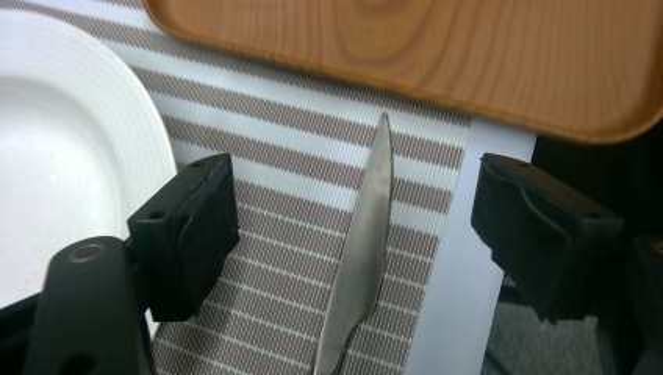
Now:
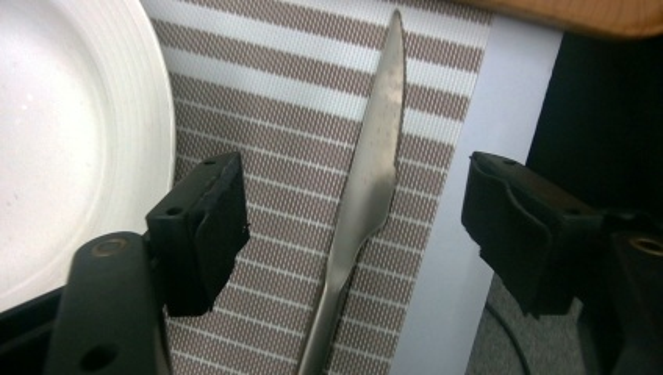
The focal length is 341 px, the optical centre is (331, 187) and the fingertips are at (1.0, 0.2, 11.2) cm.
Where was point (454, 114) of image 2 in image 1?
[438, 208]
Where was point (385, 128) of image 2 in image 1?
[374, 219]
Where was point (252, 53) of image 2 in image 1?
[255, 149]
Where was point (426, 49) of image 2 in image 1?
[411, 147]
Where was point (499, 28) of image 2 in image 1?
[478, 130]
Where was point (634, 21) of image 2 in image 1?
[599, 128]
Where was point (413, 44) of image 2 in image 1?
[399, 143]
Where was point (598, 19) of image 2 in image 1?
[565, 127]
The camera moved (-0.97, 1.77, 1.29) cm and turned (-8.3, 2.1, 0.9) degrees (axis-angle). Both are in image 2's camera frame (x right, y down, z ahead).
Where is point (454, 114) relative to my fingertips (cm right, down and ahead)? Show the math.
Match in image 1: (438, 208)
Lens distortion: small
With the camera's turn undone = (438, 208) rotated by (8.3, -2.1, -0.9) degrees = (425, 157)
Parallax in y = 157 - 114 = 43 px
Pixels from centre = 157 - 187 = -30 px
Depth = (focal length * move down - pixels from centre * move ahead) / parallax = (341 * 1.77 - (-30) * 1.29) / 43 = (603.57 - (-38.7)) / 43 = 642.27 / 43 = 14.9 cm
Right of the camera = (x - centre x) * depth / focal length = (454 - 331) * 14.9 / 341 = 5.4 cm
Down from the camera = (y - centre y) * depth / focal length = (114 - 187) * 14.9 / 341 = -3.2 cm
Offset = (right, down, depth) - fingertips = (5.4, -3.2, 14.9) - (1.0, 0.2, 11.2) = (4.4, -3.4, 3.7) cm
Between the fingers? no
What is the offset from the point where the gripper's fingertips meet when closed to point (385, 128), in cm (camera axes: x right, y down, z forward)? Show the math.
Match in image 1: (374, 219)
Lens distortion: small
With the camera's turn undone = (374, 219) rotated by (8.3, -2.1, -0.9) degrees = (361, 169)
Parallax in y = 169 - 128 = 41 px
Pixels from centre = 169 - 187 = -18 px
Depth = (focal length * move down - pixels from centre * move ahead) / parallax = (341 * 1.77 - (-18) * 1.29) / 41 = (603.57 - (-23.22)) / 41 = 626.79 / 41 = 15.3 cm
Right of the camera = (x - centre x) * depth / focal length = (385 - 331) * 15.3 / 341 = 2.4 cm
Down from the camera = (y - centre y) * depth / focal length = (128 - 187) * 15.3 / 341 = -2.6 cm
Offset = (right, down, depth) - fingertips = (2.4, -2.6, 15.3) - (1.0, 0.2, 11.2) = (1.4, -2.8, 4.1) cm
Between the fingers? no
